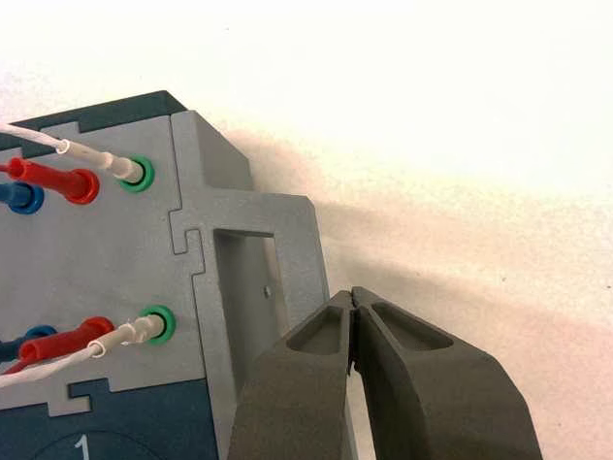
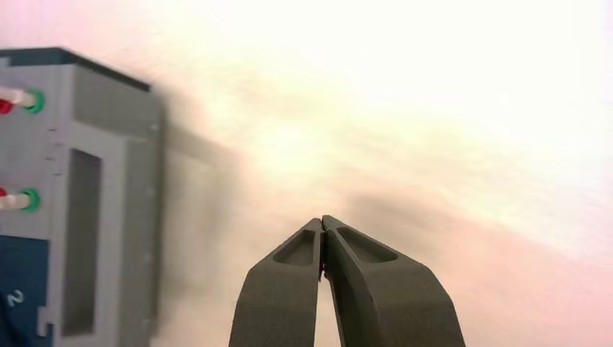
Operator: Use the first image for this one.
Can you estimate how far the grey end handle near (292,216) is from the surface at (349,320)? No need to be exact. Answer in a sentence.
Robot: Measured point to point, the surface at (349,320) and the grey end handle near (292,216) are 6 cm apart.
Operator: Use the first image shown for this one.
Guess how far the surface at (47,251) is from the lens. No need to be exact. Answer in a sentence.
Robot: The photo places the surface at (47,251) at a depth of 17 cm.
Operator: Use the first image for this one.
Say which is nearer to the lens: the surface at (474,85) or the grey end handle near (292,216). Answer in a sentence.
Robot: Of the surface at (474,85) and the grey end handle near (292,216), the one in front from the camera's view is the grey end handle near (292,216).
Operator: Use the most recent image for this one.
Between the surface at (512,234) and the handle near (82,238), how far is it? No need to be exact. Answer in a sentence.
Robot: The distance from the handle near (82,238) to the surface at (512,234) is 26 cm.
